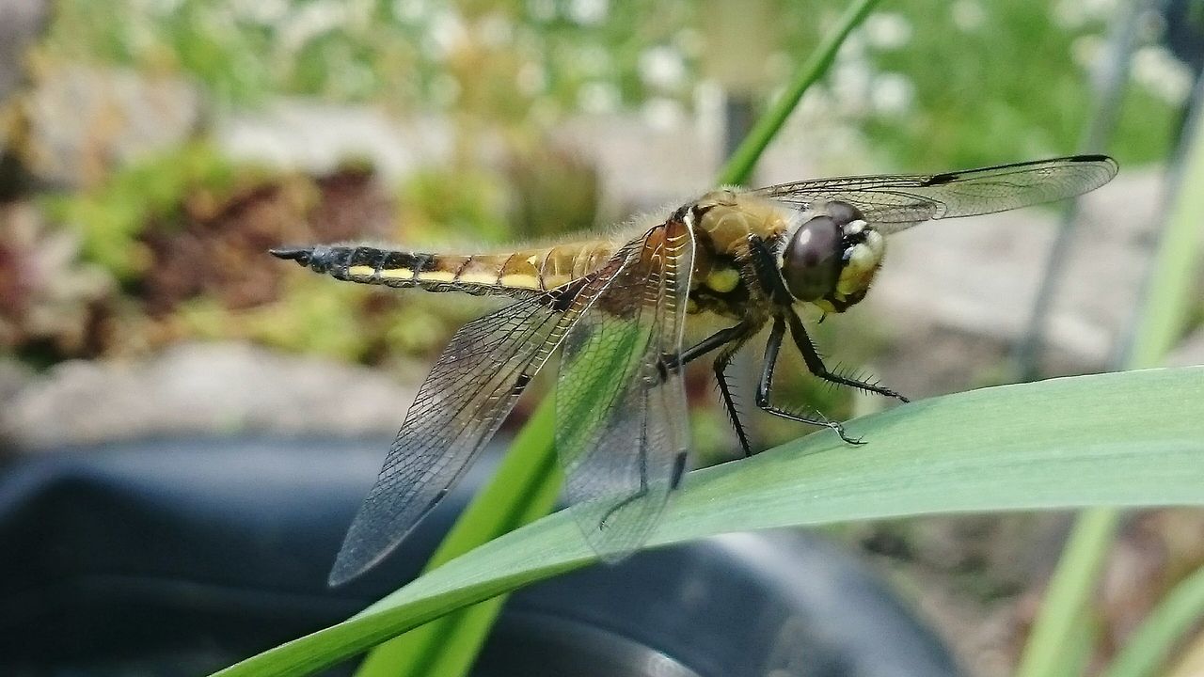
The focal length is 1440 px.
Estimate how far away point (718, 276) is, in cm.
10.5
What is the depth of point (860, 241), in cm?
10.2
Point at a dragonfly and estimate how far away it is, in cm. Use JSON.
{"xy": [644, 330], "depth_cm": 10.0}
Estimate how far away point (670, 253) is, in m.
0.103
